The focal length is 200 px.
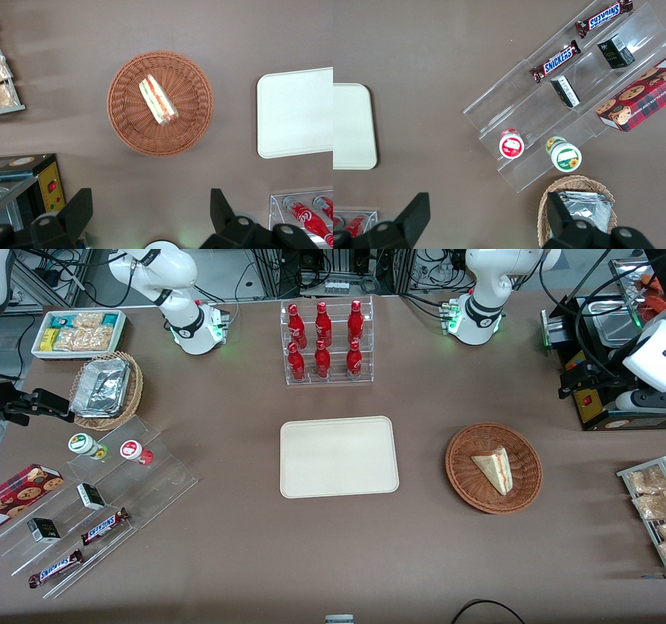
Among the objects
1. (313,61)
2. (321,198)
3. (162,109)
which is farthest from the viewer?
(321,198)

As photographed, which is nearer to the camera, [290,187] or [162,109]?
[162,109]

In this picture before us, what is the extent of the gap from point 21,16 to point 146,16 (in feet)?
1.106

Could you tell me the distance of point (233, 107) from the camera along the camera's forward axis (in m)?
0.615

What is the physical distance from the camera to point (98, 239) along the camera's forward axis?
712 mm

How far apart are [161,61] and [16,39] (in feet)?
1.330

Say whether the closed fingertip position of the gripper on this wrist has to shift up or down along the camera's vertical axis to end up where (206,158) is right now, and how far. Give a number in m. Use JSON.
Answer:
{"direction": "down", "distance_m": 0.049}

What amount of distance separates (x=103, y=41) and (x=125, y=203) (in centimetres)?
51.5

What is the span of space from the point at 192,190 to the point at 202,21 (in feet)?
1.708

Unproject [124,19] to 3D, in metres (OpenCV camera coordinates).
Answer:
(-0.119, -0.296, 0.550)

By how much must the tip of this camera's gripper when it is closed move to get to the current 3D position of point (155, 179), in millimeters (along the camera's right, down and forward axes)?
(-28, 121, 501)

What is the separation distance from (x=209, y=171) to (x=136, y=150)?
0.255m

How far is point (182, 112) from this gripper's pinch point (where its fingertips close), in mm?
452

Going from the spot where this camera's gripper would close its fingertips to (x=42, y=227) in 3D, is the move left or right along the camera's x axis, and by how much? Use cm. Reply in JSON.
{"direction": "left", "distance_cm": 5.0}

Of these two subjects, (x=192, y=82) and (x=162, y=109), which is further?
(x=192, y=82)

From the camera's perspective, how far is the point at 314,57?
58.8 cm

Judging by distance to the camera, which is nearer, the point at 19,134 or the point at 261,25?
the point at 261,25

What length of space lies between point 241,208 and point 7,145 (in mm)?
792

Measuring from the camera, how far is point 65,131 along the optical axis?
0.619m

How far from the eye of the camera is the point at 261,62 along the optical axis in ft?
1.924

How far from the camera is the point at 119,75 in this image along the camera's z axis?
1.742 ft

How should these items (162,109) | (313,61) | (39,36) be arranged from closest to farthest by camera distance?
(162,109) → (39,36) → (313,61)

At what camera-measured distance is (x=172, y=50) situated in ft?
1.878

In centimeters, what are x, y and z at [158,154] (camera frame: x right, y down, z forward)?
(-2.8, 8.0, 58.7)

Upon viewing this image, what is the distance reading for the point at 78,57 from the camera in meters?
0.569

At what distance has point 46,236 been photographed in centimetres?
9.3

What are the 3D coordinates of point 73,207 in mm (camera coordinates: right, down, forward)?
(-56, 48, 120)
